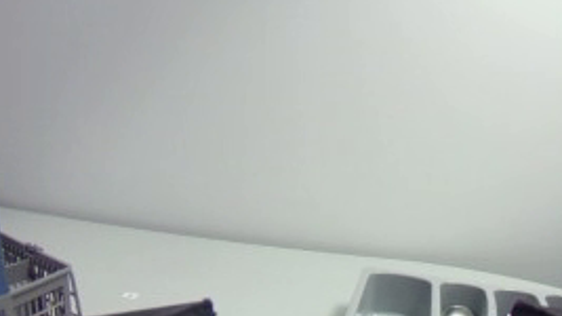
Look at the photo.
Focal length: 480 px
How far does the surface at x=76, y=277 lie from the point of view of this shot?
0.591 m
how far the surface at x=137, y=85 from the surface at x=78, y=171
0.199 m
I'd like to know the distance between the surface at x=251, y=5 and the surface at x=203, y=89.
0.161 m
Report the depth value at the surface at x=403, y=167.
0.782 m
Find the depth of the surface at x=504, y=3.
0.725 m
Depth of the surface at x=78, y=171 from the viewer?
0.846 m
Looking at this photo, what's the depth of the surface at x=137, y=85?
0.812 m
